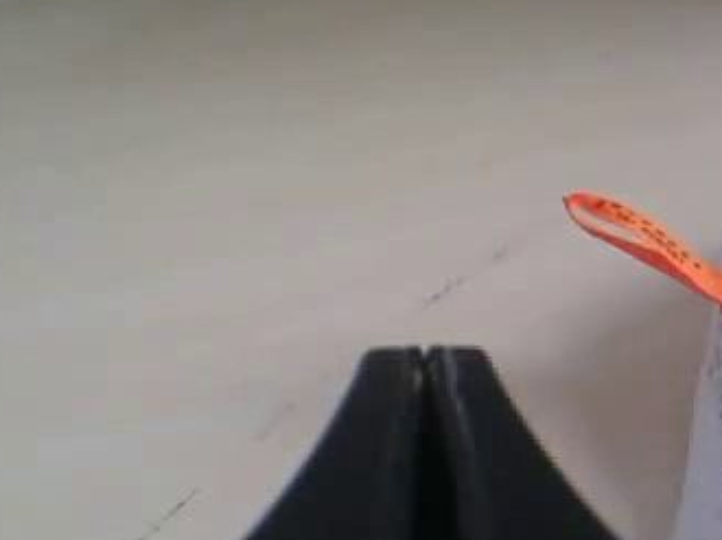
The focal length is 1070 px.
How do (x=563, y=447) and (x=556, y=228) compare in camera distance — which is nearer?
(x=563, y=447)

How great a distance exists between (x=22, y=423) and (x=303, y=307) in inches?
4.17

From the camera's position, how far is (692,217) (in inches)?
14.94

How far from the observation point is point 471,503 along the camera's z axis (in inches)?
3.39

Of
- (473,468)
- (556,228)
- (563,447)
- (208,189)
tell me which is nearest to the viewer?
(473,468)

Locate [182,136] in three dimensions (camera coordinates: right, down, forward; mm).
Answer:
(-85, -64, 517)

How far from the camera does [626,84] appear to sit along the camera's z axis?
1.473ft

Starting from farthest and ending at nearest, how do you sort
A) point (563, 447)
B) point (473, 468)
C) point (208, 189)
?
point (208, 189) → point (563, 447) → point (473, 468)

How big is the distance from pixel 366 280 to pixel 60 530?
0.131 m

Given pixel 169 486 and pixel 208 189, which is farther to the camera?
pixel 208 189

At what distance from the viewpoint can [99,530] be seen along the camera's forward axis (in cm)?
35.5

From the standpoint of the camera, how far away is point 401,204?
0.431 meters

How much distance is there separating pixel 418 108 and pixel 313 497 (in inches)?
15.85

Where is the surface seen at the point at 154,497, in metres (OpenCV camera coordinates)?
(-0.065, 0.071, 0.358)

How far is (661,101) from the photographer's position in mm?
433

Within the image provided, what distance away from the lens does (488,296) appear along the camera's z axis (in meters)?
0.380

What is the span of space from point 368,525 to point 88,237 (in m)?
0.411

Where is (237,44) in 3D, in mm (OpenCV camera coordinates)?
(-67, -120, 571)

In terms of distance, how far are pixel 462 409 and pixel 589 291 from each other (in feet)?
0.904

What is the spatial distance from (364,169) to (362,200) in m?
0.020

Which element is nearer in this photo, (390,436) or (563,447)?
(390,436)

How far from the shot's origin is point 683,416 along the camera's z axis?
32.1 centimetres

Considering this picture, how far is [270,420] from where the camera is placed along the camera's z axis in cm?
36.7
